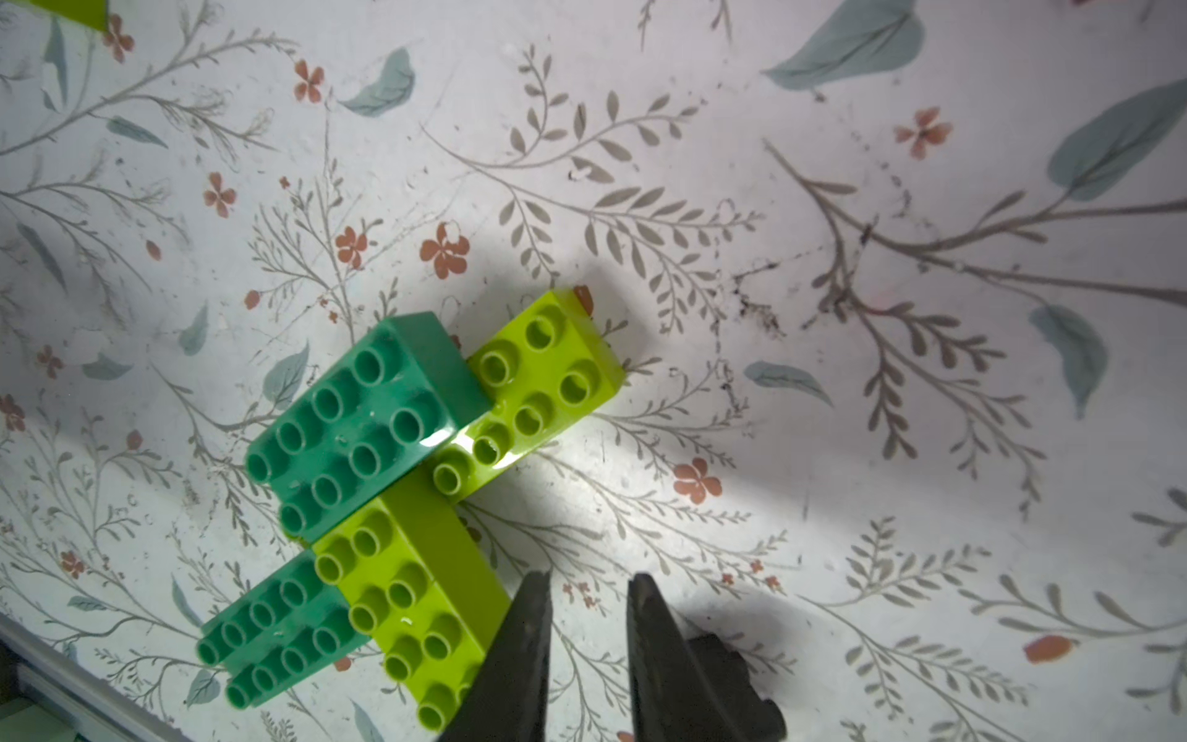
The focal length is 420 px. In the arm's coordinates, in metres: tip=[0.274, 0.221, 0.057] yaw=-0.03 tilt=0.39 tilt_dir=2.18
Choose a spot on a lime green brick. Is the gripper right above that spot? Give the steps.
Lime green brick: pixel (405, 565)
Where the gripper would land: (623, 507)
Offset right in the image ~ -0.052 m
Offset up in the image ~ -0.003 m
Image right, in the arm's axes = (cos(yaw), sin(yaw)) = (cos(-0.03), sin(-0.03)) = (1.000, -0.030)
Image up, in the arm's axes = (-sin(yaw), cos(yaw)) = (0.030, 1.000)
Move = offset right * image right + offset up * image up = -0.052 * (1.000, -0.030) + (-0.003) * (0.030, 1.000) = (-0.052, -0.001) m
New position = tip + move = (0.274, 0.221) + (-0.052, -0.001) = (0.222, 0.220) m
Distance to move = sqrt((-0.052)**2 + (-0.001)**2) = 0.052 m
Lined up (within 0.02 m)? 0.052 >= 0.02, so no
